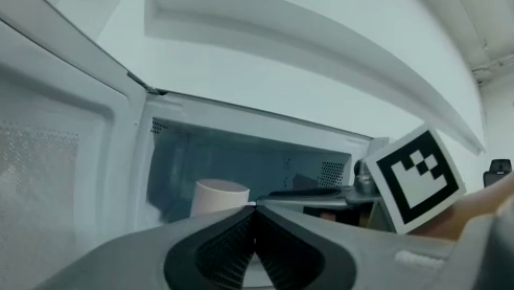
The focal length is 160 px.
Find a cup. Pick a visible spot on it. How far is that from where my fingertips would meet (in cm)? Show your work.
Where the fingertips would meet: pixel (268, 201), depth ≈ 11.0 cm
Cup: pixel (222, 197), depth ≈ 20.5 cm
Ahead = object depth − fingertip depth = 20.5 − 11.0 = 9.5 cm
Right of the fingertips ≈ -5.8 cm
Down from the fingertips ≈ 4.1 cm
Distance = √(ahead² + right² + down²) = √(9.5² + (-5.8)² + 4.1²) = 11.9 cm
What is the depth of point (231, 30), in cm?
57.5
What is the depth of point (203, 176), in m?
0.43
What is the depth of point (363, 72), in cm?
70.2
